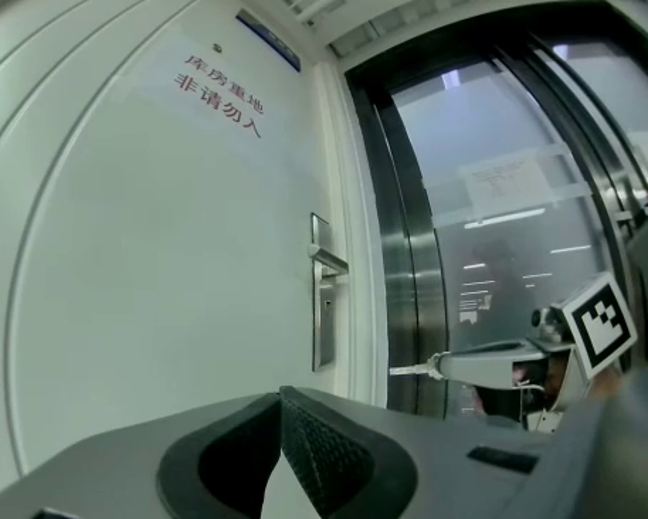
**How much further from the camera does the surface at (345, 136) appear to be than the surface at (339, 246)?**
approx. 17.1cm

